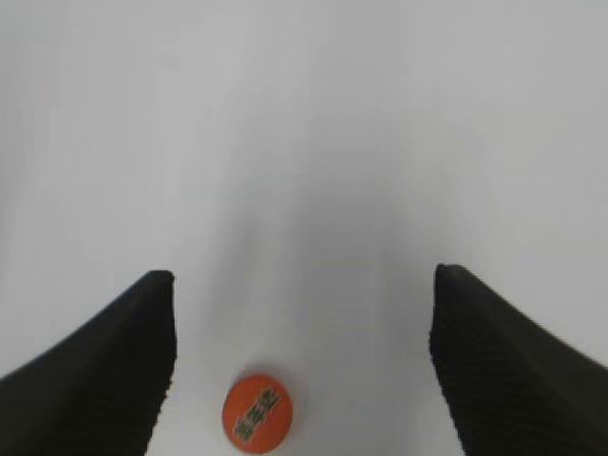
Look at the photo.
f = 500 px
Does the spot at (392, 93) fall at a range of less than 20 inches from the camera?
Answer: yes
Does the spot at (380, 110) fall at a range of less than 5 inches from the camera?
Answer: no
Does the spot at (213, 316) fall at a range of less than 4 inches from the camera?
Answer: no
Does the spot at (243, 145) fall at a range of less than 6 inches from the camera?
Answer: no
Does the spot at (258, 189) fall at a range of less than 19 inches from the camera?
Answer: yes
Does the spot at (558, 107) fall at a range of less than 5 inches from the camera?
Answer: no
